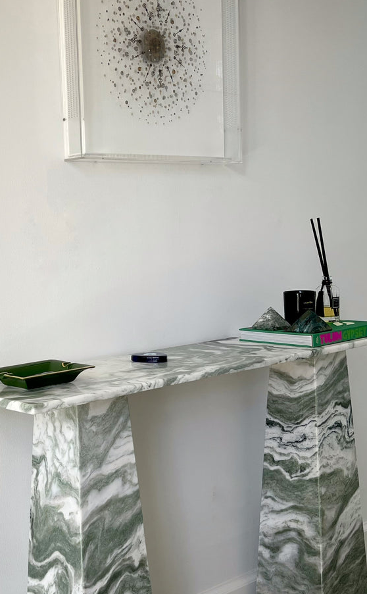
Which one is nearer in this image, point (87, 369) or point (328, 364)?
point (87, 369)

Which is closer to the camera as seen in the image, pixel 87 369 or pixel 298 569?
pixel 87 369

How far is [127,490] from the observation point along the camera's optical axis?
187 cm

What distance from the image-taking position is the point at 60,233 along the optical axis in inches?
81.7

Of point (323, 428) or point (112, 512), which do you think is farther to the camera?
point (323, 428)

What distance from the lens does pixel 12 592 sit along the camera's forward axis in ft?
6.58

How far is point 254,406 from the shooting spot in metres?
2.61

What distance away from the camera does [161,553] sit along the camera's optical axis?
91.5 inches

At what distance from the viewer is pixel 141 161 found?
2.22 m

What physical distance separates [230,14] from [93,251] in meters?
0.83

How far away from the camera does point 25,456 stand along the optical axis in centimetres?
202

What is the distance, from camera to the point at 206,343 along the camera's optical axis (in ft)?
7.97

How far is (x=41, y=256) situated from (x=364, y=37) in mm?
1558

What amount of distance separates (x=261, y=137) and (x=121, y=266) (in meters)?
0.69

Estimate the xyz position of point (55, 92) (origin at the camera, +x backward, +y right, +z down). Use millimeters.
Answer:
(-2036, -310, -495)

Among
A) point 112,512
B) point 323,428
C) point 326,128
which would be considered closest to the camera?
point 112,512

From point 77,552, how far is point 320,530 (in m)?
0.81

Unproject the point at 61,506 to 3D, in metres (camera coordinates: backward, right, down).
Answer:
(-1.82, -0.26, 0.45)

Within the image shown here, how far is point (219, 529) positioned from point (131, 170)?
1.09 meters

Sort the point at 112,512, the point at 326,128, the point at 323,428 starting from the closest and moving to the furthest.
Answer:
1. the point at 112,512
2. the point at 323,428
3. the point at 326,128

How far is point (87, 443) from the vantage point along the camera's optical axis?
178cm

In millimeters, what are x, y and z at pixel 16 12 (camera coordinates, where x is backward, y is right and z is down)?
(-1956, -390, -662)

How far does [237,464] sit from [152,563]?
422 millimetres
